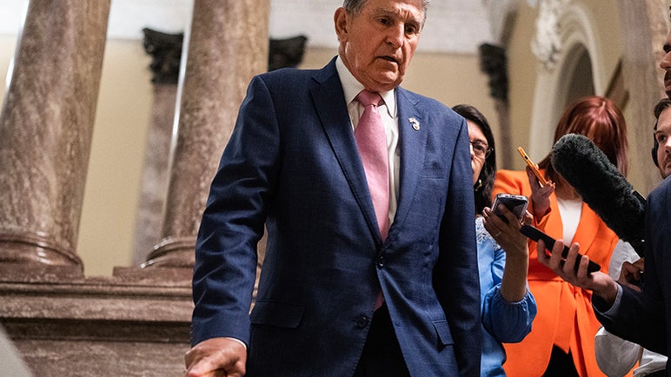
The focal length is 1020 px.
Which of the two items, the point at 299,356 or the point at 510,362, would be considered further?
the point at 510,362

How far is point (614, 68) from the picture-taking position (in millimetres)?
7727

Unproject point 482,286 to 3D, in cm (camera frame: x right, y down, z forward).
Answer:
(44, 29, 300)

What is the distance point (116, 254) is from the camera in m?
10.6

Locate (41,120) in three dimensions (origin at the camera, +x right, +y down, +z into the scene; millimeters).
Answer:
(-1514, -351, 5302)

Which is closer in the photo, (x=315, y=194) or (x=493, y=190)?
(x=315, y=194)

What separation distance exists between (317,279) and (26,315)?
2386 millimetres

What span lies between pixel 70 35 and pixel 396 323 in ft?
13.0

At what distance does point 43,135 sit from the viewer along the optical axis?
17.3 feet

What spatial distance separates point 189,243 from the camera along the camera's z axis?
5034 millimetres

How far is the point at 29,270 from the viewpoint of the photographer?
4618mm

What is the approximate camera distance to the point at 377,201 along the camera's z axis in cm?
226

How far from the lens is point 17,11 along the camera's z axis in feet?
37.8

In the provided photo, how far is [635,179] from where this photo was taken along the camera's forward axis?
22.8ft

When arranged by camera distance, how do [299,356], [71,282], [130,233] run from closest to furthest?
[299,356], [71,282], [130,233]

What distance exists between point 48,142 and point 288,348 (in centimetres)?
349

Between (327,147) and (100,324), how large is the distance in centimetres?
221

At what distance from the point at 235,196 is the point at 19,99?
3529 mm

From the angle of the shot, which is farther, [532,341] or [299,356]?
[532,341]

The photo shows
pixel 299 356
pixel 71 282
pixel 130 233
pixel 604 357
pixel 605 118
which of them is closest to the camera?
pixel 299 356

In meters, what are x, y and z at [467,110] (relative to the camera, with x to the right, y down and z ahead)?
(0.45, -0.26, 3.44)

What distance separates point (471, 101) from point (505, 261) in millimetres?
8815

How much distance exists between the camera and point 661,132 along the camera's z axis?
330 centimetres
